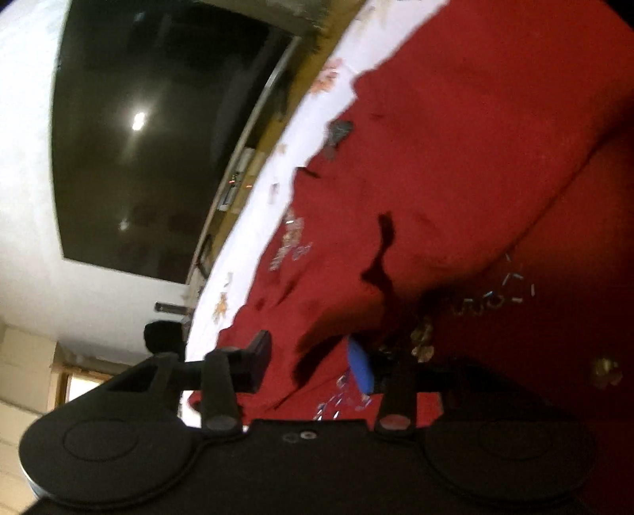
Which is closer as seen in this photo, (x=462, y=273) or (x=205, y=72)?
(x=462, y=273)

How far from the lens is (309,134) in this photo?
0.324 metres

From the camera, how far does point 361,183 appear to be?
0.617ft

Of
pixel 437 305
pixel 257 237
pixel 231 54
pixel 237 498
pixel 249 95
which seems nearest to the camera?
pixel 237 498

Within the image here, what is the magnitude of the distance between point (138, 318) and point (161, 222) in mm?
1442

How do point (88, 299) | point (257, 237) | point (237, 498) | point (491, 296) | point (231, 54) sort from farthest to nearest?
point (88, 299) → point (231, 54) → point (257, 237) → point (491, 296) → point (237, 498)

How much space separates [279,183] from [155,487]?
37.5 cm

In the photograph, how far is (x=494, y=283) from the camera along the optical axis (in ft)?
0.368

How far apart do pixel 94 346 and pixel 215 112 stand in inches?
114.46

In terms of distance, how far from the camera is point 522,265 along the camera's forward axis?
10.1cm

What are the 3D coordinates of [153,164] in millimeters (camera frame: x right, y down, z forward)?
(-518, -344, 833)

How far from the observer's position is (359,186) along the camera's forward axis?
0.189 meters

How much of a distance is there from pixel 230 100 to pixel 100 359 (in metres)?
3.352

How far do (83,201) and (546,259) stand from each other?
1247mm

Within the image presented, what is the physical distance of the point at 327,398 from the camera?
18.9 centimetres

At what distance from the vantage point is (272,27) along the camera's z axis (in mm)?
571

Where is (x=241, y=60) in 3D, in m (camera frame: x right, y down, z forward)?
(-0.184, -0.561, 0.635)

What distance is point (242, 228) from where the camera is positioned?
0.491 m

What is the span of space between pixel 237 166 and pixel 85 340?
268.9cm

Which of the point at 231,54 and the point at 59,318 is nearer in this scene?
the point at 231,54

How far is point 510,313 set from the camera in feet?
0.335

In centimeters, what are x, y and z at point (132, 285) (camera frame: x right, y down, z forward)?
(-119.9, 11.4, 174.2)

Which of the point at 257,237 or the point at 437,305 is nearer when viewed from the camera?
the point at 437,305
